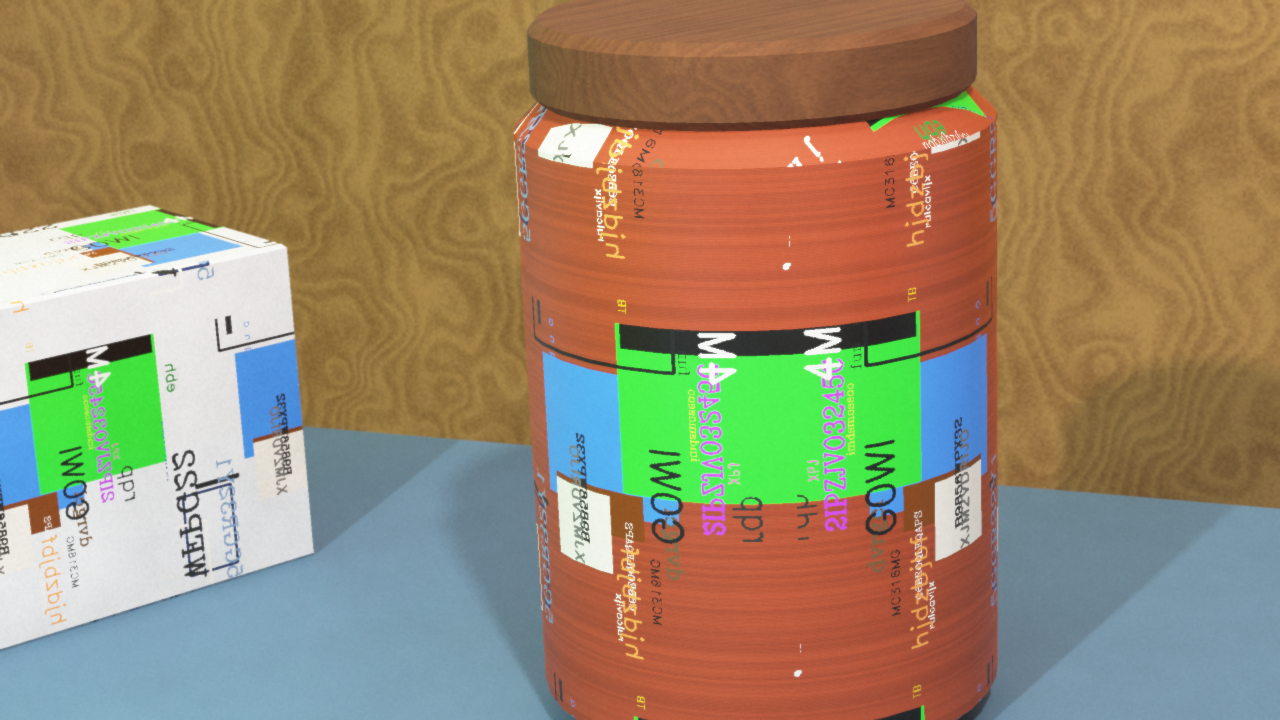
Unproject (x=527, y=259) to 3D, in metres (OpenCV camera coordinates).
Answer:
(-0.020, -0.018, 0.431)

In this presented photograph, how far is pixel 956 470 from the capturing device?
0.425 metres

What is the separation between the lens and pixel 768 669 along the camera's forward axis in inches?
16.53

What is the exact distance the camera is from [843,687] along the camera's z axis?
16.62 inches

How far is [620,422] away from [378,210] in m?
0.457

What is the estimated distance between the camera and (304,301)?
2.891 ft

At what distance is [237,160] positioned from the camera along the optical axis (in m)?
0.875

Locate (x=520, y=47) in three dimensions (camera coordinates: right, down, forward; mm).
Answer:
(-41, -107, 821)

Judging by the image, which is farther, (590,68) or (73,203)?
(73,203)

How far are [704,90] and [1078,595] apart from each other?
16.8 cm

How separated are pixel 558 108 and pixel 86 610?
174mm

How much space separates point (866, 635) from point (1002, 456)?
1.266 ft

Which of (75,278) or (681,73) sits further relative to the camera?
(75,278)

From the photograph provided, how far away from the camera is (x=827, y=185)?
396 mm

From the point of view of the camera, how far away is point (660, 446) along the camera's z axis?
413 mm

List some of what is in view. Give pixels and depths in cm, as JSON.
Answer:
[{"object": "jar", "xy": [762, 357], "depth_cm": 40.4}]

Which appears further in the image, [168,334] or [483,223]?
[483,223]

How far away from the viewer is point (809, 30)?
1.322 feet
